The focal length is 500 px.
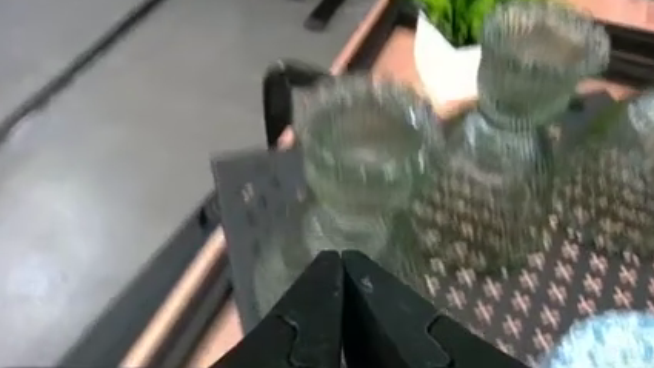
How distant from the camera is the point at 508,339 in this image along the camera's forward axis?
19.0 centimetres

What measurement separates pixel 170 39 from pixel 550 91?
1.922m

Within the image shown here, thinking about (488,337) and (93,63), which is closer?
(488,337)

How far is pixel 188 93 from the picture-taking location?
169.6 cm

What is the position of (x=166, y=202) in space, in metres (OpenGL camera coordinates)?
(-0.465, -0.053, -1.410)

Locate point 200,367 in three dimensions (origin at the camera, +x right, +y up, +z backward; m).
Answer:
(-0.080, -0.115, -0.306)

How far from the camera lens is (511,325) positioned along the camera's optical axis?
194mm

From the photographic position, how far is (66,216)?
1357 millimetres

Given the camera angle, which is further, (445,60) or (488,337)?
(445,60)

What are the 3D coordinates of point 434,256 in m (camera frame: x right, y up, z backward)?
(0.044, -0.030, -0.211)

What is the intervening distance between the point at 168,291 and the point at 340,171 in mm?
659

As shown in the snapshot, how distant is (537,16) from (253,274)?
0.138 meters

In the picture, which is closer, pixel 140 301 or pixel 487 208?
pixel 487 208

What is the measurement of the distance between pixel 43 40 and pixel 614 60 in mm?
1976

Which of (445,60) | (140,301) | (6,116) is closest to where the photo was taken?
(445,60)

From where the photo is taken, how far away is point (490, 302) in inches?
7.86

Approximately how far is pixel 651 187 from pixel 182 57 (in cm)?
180.6

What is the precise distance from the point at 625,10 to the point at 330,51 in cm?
137.4

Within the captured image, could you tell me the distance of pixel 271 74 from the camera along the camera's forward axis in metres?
0.448

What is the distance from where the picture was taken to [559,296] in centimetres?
20.3

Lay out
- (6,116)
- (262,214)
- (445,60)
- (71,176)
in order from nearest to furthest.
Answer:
1. (262,214)
2. (445,60)
3. (71,176)
4. (6,116)

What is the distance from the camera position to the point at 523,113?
16.9 cm

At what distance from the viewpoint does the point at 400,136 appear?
129 mm
